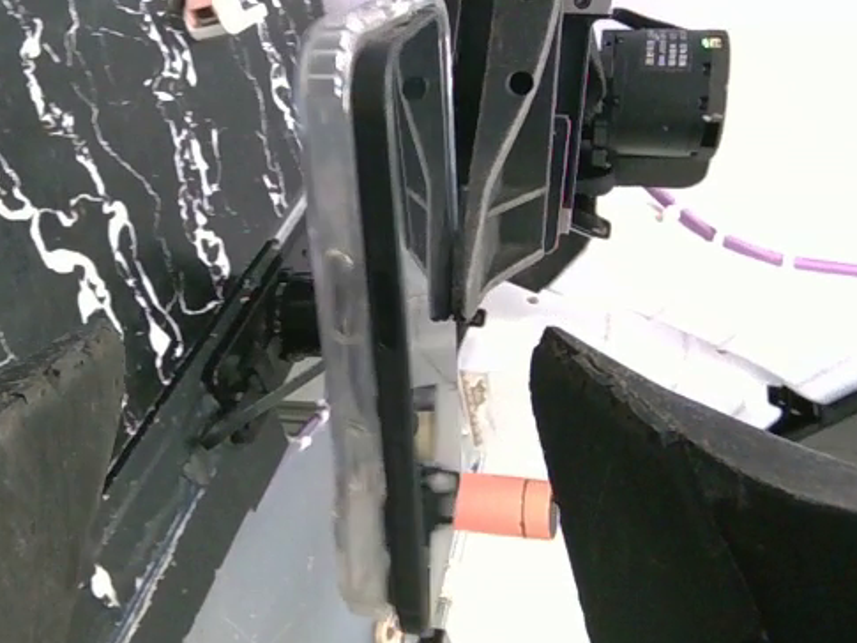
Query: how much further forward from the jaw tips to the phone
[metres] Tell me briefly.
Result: About 0.03 metres, forward only.
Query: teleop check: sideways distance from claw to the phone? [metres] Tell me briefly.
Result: 0.01 metres right.
